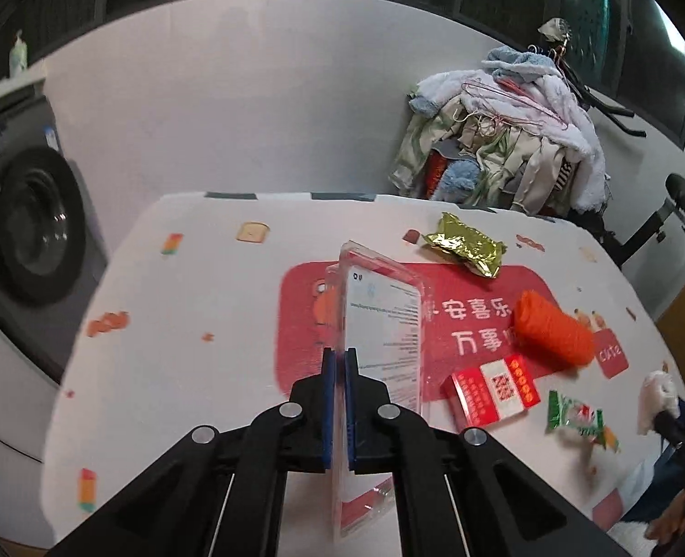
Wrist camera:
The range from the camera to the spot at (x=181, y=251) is 33.0 cm.
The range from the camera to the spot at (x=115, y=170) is 73.4 cm.
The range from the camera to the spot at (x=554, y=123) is 59.6 cm.
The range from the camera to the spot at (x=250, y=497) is 4.5 cm.
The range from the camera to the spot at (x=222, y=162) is 90.8 cm.
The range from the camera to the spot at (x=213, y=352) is 24.1 cm.
